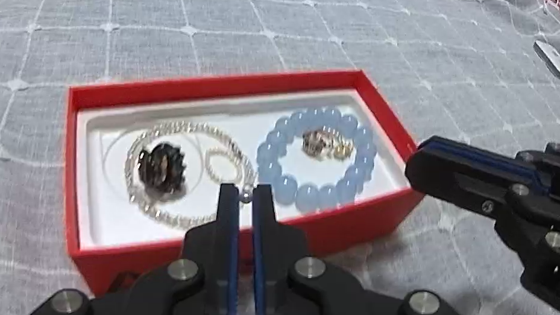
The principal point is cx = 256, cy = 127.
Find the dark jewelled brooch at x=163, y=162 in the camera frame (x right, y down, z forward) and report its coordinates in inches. (-1.4, 1.0, 6.4)
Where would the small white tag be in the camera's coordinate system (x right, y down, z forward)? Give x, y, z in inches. (20.4, -3.6, 18.7)
